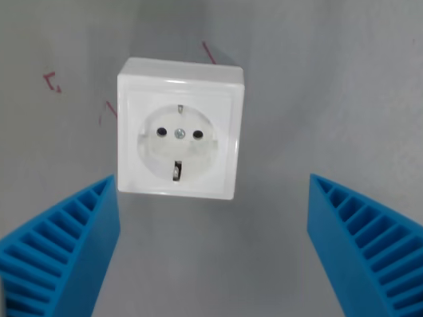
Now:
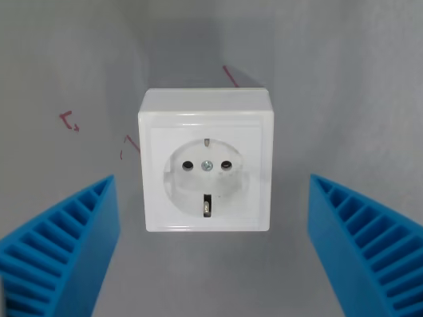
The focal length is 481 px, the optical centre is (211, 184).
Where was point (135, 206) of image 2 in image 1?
[109, 171]
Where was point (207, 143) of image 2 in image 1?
[181, 110]
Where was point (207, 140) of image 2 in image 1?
[180, 107]
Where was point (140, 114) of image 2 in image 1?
[119, 76]
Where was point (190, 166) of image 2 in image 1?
[164, 132]
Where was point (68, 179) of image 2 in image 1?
[46, 140]
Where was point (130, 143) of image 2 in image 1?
[109, 109]
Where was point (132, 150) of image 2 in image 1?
[111, 115]
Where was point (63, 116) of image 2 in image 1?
[46, 77]
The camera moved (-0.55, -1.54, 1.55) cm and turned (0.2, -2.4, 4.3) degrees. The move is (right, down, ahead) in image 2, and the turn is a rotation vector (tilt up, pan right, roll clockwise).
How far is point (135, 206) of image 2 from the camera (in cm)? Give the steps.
Same point in image 1: (109, 171)
Lens distortion: small
Corrected for the turn = (109, 171) rotated by (-0.2, 2.4, -4.3) degrees = (129, 180)
Parallax in y = 180 − 206 = -26 px
Pixels from centre = 180 − 184 = -4 px
Depth = (focal length × move down − pixels from centre × move ahead) / parallax = (481 × (-1.54) − (-4) × 1.55) / (-26) = (-740.74 − (-6.2)) / (-26) = -734.54 / (-26) = 28.3 cm
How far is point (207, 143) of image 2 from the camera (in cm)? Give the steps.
Same point in image 1: (181, 110)
Lens distortion: small
Corrected for the turn = (181, 110) rotated by (-0.2, 2.4, -4.3) degrees = (196, 114)
Parallax in y = 114 − 143 = -29 px
Pixels from centre = 114 − 184 = -70 px
Depth = (focal length × move down − pixels from centre × move ahead) / parallax = (481 × (-1.54) − (-70) × 1.55) / (-29) = (-740.74 − (-108.5)) / (-29) = -632.24 / (-29) = 21.8 cm
